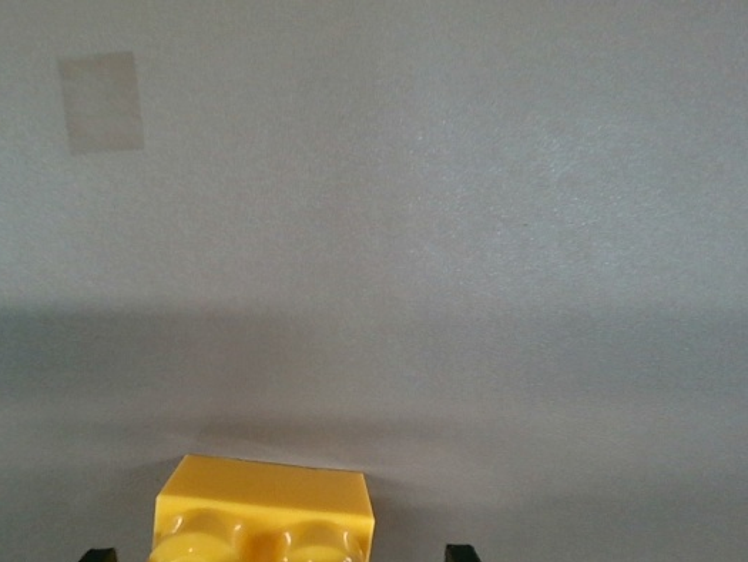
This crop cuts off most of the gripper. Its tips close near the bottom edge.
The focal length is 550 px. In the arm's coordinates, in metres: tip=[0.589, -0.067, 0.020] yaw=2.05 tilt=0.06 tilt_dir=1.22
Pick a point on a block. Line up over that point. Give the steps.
Block: pixel (265, 549)
Where the gripper would land: (284, 557)
Gap right in the picture ≈ -0.006 m
Gap up in the picture ≈ 0.006 m
Picture right, in the arm's axes = (cos(yaw), sin(yaw)) = (cos(2.05), sin(2.05)) = (-0.461, 0.887)
Picture up, in the arm's axes = (-sin(yaw), cos(yaw)) = (-0.887, -0.461)
Move = gap right × picture right + gap up × picture up = -0.006 × (-0.461, 0.887) + 0.006 × (-0.887, -0.461) = (-0.003, -0.008) m
New position = tip + move = (0.589, -0.067) + (-0.003, -0.008) = (0.586, -0.075) m
Length of the move = √((-0.003)² + (-0.008)²) = 0.009 m
Lined up before the move (within 0.02 m)? 0.009 < 0.02, so yes
